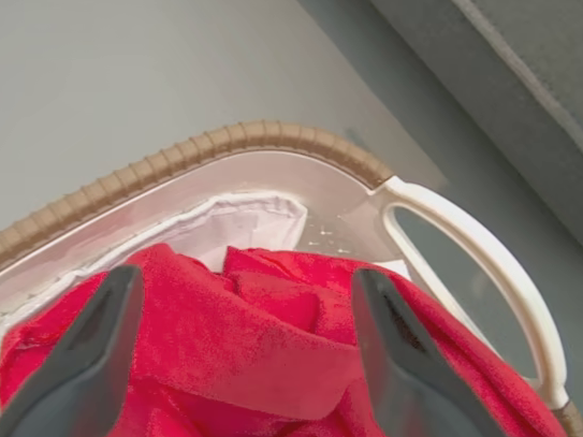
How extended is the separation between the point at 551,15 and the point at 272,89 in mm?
204

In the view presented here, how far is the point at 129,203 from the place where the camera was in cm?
23.1

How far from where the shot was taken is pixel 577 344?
0.454m

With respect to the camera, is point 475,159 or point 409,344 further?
point 475,159

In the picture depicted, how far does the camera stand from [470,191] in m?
0.478

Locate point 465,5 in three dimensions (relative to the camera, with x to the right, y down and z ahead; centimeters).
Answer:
(10.8, -13.2, 36.1)

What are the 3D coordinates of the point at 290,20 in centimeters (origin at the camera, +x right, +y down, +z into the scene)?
(-0.2, -16.8, 48.0)

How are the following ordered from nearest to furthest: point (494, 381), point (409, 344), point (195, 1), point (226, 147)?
point (409, 344) → point (494, 381) → point (226, 147) → point (195, 1)

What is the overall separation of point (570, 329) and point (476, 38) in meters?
0.253

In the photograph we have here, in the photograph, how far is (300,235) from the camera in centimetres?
27.6

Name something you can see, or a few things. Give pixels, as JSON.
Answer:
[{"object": "red garment", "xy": [252, 390]}]

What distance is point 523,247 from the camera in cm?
46.5

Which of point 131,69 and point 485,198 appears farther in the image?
point 485,198

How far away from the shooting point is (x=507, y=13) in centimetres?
34.2

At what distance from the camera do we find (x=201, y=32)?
44.6 cm

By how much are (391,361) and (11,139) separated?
35.4 cm

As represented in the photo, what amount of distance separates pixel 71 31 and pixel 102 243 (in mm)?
244

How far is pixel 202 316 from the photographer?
0.171 metres
